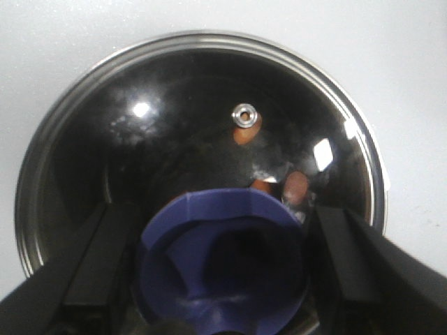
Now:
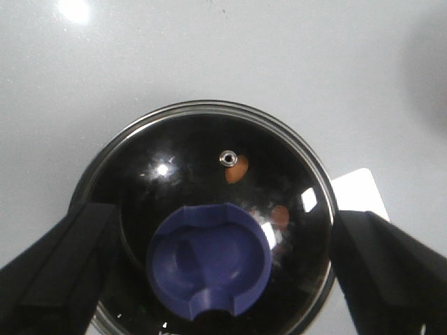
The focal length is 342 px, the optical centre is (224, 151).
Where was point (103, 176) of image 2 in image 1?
[67, 135]
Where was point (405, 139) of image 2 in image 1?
out of view
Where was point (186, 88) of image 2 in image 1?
[183, 21]
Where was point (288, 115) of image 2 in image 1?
[312, 60]
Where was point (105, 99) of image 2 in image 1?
[76, 33]
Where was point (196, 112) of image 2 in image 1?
[198, 46]
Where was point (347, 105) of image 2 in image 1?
[386, 48]
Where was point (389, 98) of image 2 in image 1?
[437, 41]
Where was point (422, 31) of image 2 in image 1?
out of view
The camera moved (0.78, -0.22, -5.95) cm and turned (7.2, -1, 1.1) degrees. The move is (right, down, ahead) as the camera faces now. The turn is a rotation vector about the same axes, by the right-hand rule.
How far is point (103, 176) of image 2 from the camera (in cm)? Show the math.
In image 1: (67, 135)
Lens distortion: small
Without the rotation = (67, 135) rotated by (-7.2, 1, -1.1) degrees = (74, 181)
Shift in x = 74 - 103 = -29 px
Pixels from centre = 74 - 224 = -150 px
Depth = (focal length * move right - pixels from centre * move ahead) / shift = (342 * 0.78 - (-150) * (-5.95)) / (-29) = (266.76 - 892.5) / (-29) = -625.74 / (-29) = 21.6 cm
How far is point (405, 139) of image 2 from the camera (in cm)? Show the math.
In image 1: out of view, so can't triangulate
Depth by eye ≈ 32.1 cm
